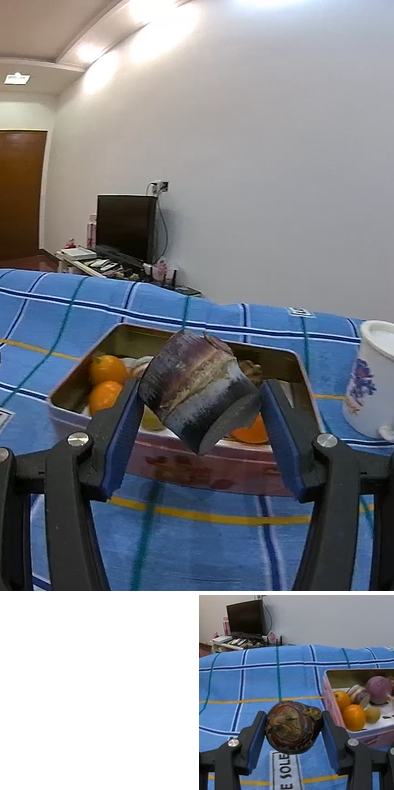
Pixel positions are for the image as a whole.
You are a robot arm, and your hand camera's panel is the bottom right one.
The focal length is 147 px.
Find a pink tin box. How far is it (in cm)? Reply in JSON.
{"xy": [388, 730], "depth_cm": 14.6}
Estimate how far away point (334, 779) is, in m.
0.14
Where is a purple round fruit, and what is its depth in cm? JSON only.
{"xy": [378, 688], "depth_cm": 22.1}
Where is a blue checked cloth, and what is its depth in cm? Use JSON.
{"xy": [225, 686], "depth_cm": 29.1}
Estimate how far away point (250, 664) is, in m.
0.32
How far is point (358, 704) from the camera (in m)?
0.22
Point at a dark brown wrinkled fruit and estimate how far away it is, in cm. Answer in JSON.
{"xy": [294, 727], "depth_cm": 9.9}
